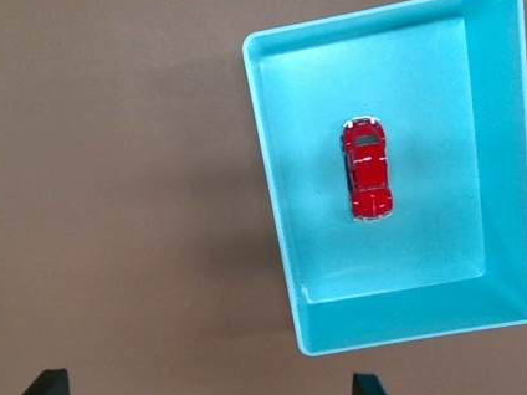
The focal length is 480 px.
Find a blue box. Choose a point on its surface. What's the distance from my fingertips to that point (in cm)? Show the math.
Where the fingertips would meet: pixel (214, 385), depth ≈ 16.4 cm
Blue box: pixel (433, 65), depth ≈ 51.1 cm
Ahead = object depth − fingertip depth = 51.1 − 16.4 = 34.7 cm
Right of the fingertips ≈ 21.0 cm
Down from the fingertips ≈ -21.5 cm
Total distance = √(ahead² + right² + down²) = √(34.7² + 21.0² + (-21.5)²) = 45.9 cm
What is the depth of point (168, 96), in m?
0.532
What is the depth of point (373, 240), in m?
0.559
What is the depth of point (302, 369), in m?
0.601
